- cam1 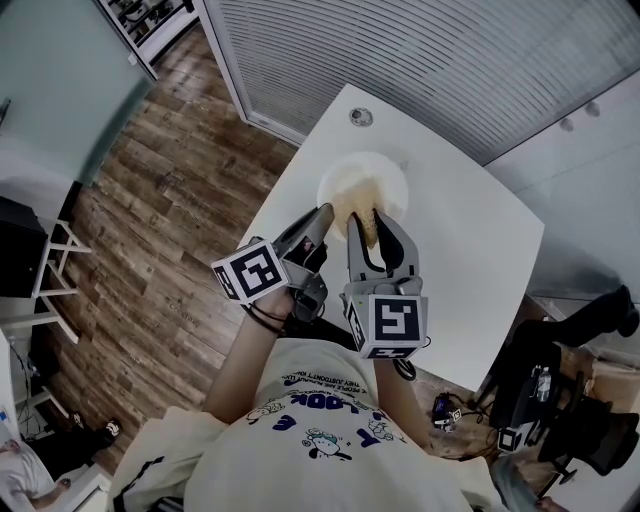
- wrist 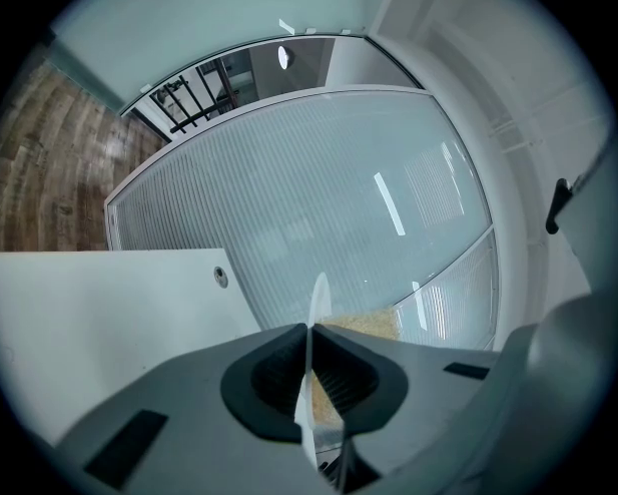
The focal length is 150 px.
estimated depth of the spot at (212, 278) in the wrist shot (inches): 14
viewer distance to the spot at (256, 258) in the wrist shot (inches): 21
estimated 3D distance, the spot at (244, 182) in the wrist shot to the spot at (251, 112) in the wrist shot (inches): 15
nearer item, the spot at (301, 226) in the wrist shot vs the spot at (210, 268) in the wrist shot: spot at (210, 268) in the wrist shot
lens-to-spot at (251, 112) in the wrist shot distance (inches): 21
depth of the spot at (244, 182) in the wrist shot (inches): 21
